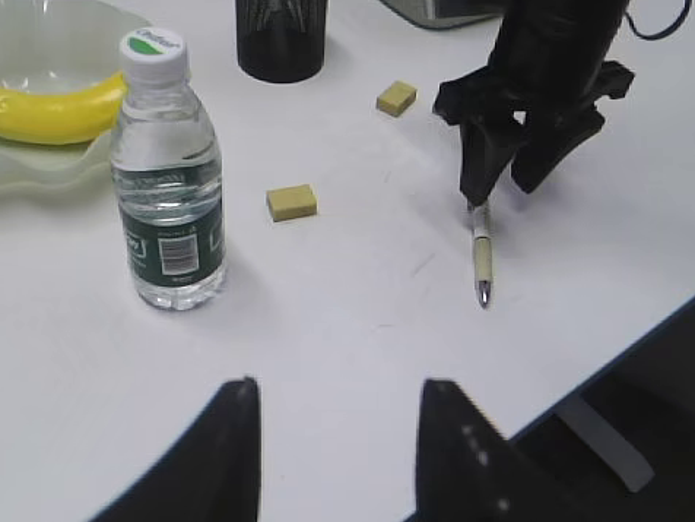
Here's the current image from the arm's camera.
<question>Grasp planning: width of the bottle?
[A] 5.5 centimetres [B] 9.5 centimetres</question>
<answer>A</answer>
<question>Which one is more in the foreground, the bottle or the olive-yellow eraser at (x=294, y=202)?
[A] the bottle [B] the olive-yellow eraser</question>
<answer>A</answer>
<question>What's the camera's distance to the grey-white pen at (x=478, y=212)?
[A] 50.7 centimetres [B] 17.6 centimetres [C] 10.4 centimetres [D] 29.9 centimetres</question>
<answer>A</answer>
